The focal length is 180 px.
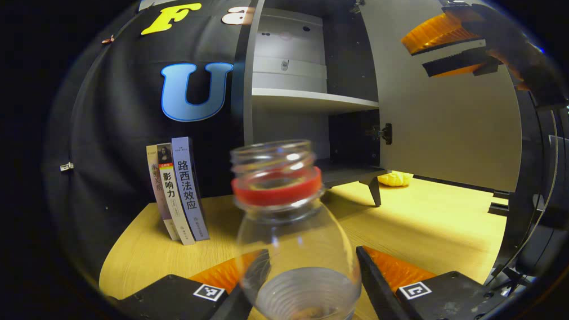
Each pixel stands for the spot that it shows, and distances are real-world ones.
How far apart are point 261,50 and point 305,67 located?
186 mm

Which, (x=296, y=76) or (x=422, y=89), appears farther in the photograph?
(x=296, y=76)

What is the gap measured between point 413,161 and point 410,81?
224mm

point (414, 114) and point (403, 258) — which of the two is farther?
point (414, 114)

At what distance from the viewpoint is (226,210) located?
0.561 meters

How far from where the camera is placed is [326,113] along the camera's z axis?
58.9cm

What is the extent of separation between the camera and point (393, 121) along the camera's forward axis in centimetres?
38.7

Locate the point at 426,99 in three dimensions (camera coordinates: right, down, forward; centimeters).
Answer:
(30.6, -16.0, 28.6)

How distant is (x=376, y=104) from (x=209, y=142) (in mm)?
610

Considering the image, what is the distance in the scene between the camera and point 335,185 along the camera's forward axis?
1.261 feet

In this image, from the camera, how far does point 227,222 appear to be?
0.471 m

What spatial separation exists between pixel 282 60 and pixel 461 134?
2.033 ft

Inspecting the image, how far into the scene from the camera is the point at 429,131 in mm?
297

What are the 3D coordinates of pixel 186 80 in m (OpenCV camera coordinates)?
(-0.421, -0.375, 0.604)

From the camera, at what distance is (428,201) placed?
457mm

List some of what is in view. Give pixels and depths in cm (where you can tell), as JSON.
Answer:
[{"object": "wooden table", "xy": [435, 225], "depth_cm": 31.6}, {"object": "clear plastic bottle", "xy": [297, 242]}]

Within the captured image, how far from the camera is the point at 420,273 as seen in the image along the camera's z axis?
6.8cm

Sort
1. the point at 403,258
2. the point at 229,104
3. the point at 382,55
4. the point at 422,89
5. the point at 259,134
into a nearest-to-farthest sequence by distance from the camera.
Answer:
the point at 403,258, the point at 422,89, the point at 382,55, the point at 259,134, the point at 229,104
